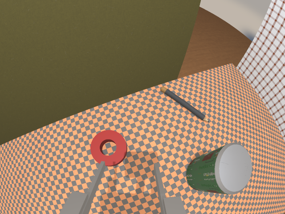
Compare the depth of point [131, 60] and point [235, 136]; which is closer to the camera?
Pretty sure it's point [235, 136].
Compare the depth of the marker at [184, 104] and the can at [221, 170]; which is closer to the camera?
Pretty sure it's the can.
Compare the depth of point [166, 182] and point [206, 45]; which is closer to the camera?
Pretty sure it's point [166, 182].
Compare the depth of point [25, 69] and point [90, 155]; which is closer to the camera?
Pretty sure it's point [90, 155].
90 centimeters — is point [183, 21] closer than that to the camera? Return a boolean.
True
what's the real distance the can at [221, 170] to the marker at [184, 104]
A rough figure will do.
~18 centimeters
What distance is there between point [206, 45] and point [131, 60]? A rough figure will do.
Estimated: 210 centimeters.
